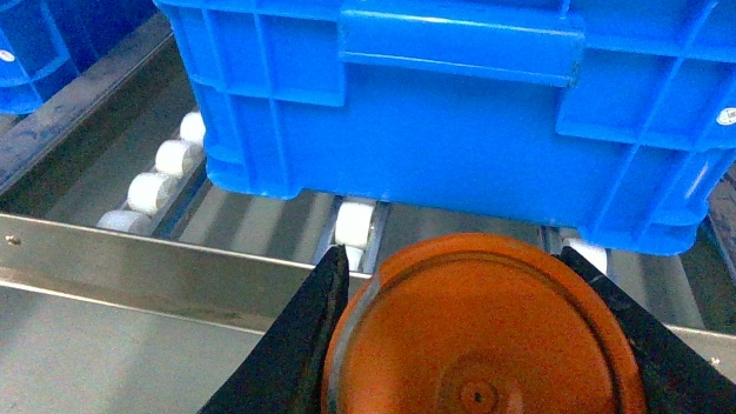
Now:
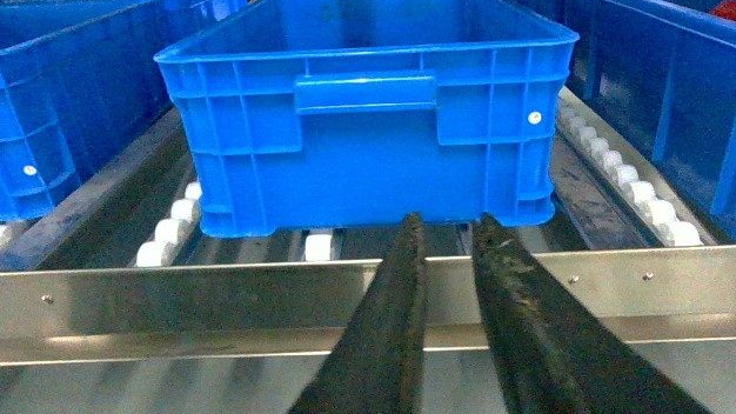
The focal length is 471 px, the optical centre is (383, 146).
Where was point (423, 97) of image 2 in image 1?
[555, 66]
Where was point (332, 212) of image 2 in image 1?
[378, 185]
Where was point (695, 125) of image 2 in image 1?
out of view
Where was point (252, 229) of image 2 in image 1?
[269, 187]
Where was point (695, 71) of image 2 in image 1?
out of view
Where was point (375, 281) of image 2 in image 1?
on the gripper
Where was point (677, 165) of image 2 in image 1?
out of view
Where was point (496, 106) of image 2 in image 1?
[671, 88]
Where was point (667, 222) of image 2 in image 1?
out of view
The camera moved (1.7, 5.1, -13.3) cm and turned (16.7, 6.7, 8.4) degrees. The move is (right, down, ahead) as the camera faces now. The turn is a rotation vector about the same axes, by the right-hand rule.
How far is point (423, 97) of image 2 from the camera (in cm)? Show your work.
Same point in image 1: (555, 66)
Lens distortion: small
Corrected for the turn = (555, 66) rotated by (-16.7, -6.7, -8.4) degrees = (490, 185)
Disparity in y = 185 - 97 = 88 px
Pixels from centre = 185 - 146 = 39 px
Depth = (focal length * move down - pixels from centre * move ahead) / disparity = (471 * 5.1 - 39 * (-13.3)) / 88 = (2402.1 - (-518.7)) / 88 = 2920.8 / 88 = 33.2 cm
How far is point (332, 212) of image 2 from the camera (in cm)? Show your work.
Same point in image 1: (378, 185)
Lens distortion: small
Corrected for the turn = (378, 185) rotated by (-16.7, -6.7, -8.4) degrees = (337, 336)
Disparity in y = 336 - 212 = 124 px
Pixels from centre = 336 - 146 = 190 px
Depth = (focal length * move down - pixels from centre * move ahead) / disparity = (471 * 5.1 - 190 * (-13.3)) / 124 = (2402.1 - (-2527)) / 124 = 4929.1 / 124 = 39.8 cm
